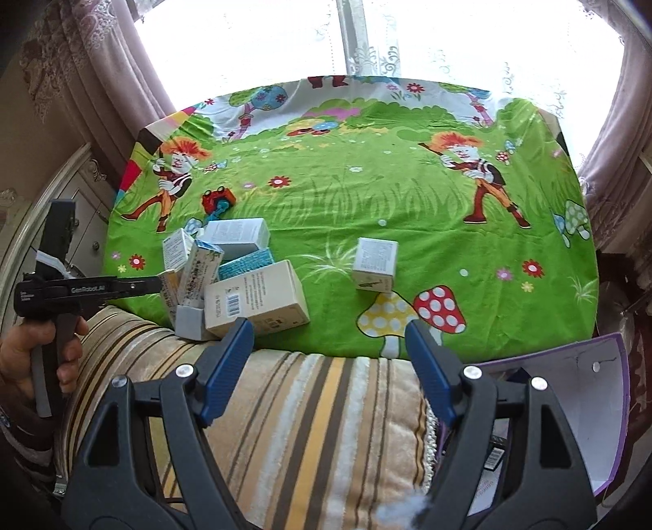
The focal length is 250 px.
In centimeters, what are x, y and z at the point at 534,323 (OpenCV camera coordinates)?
(23.2, 7.9, 20.6)

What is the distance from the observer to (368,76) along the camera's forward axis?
533 mm

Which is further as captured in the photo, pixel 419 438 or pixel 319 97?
pixel 319 97

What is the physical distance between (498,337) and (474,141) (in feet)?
1.290

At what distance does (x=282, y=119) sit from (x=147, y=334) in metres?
0.550

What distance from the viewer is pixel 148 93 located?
471 mm

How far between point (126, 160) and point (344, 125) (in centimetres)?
67.5

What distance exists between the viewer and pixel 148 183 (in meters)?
0.414

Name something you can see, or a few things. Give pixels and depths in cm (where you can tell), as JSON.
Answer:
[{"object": "purple-edged white box", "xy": [579, 400]}, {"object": "lone small box", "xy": [375, 263], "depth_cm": 23.9}, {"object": "striped cushion", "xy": [310, 428], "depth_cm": 13.8}]

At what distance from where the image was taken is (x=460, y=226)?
0.966 feet

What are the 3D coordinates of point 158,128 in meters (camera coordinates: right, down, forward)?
(-0.402, -0.294, 0.433)

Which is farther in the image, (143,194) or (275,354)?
(143,194)

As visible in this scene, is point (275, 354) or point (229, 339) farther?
point (275, 354)

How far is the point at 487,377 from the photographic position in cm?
6.6

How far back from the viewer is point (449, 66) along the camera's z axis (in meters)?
0.476

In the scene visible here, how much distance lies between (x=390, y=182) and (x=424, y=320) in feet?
0.706

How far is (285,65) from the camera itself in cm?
58.5

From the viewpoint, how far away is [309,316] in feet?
0.856
